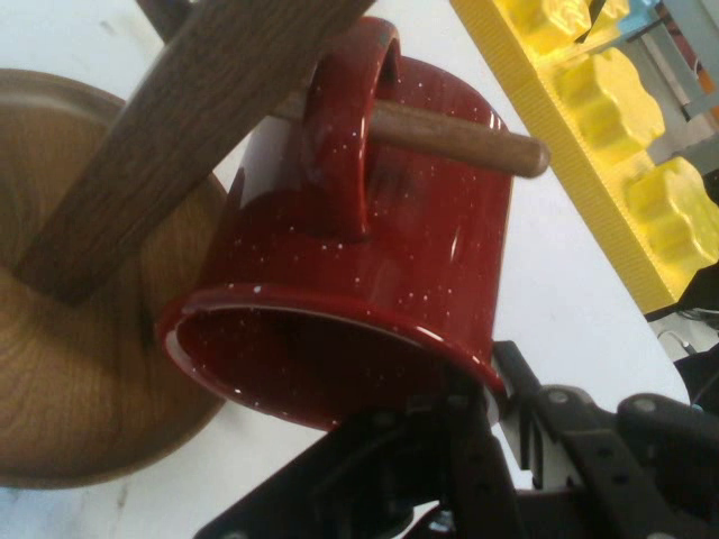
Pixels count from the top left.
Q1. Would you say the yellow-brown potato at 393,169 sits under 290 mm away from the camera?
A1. I'd need a view that shows the yellow-brown potato, and this one doesn't.

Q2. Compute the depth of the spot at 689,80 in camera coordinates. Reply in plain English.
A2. Roughly 2338 mm from the viewpoint.

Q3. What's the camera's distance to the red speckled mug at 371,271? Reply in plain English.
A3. 142 mm, roughly.

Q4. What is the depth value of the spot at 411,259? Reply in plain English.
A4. Its depth is about 147 mm.

